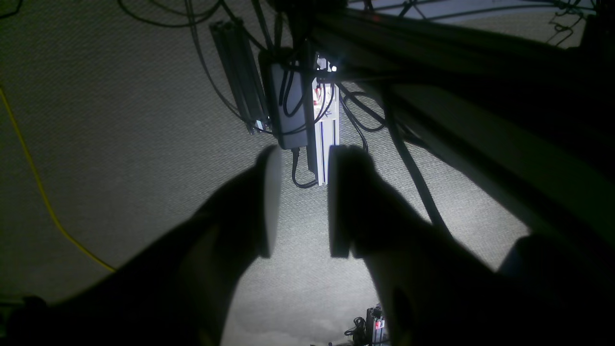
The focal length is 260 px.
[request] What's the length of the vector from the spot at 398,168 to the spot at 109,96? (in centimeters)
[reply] That's roughly 76.5 centimeters.
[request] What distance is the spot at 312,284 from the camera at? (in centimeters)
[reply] Roughly 102.5 centimeters.
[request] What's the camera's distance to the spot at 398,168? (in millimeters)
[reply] About 805 millimeters from the camera.
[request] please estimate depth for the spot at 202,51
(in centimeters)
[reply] That's 54.7 centimeters.
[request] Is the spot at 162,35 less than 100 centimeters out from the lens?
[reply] Yep
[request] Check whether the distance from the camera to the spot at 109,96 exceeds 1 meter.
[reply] Nope
